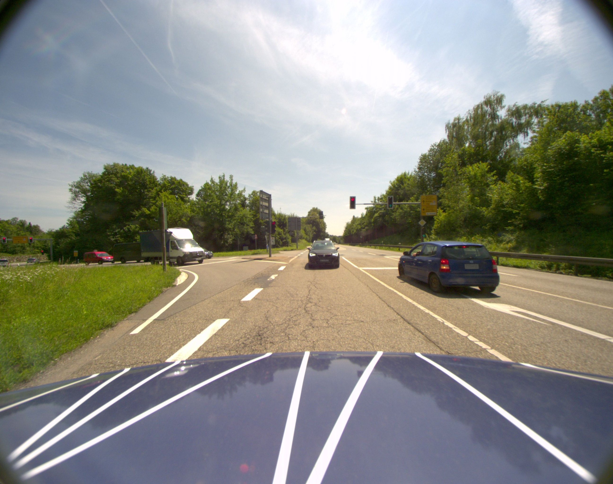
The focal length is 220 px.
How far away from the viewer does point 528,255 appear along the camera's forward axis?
11.5 m

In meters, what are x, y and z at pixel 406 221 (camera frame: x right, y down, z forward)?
(15.74, -3.58, 34.15)

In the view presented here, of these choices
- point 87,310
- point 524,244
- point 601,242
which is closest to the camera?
point 87,310

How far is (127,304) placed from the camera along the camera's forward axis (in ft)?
19.0

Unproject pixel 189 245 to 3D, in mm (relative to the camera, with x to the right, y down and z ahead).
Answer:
(-10462, 65, 19075)

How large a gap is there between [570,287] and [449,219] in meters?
19.4

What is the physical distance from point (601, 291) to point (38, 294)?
17637mm

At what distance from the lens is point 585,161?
11517 millimetres

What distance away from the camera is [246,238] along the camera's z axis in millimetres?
53570

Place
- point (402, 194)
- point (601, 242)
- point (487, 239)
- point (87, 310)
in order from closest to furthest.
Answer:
point (87, 310), point (601, 242), point (487, 239), point (402, 194)

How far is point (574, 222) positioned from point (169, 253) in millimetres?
28548

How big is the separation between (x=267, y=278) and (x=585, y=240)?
1619cm

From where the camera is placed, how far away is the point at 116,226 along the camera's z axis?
48576 millimetres

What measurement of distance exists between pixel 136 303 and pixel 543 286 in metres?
12.8

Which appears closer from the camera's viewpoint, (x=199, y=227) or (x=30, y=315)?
(x=30, y=315)

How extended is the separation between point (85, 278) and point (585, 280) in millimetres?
21946

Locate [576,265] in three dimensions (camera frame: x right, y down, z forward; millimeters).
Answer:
(11880, 954, 9499)

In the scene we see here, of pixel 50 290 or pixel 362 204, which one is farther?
pixel 362 204

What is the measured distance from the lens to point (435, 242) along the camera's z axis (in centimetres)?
2542

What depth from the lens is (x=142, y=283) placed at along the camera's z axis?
30.6ft

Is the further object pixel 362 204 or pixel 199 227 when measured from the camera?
pixel 199 227

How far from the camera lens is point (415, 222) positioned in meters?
31.8

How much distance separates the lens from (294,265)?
46.7 ft
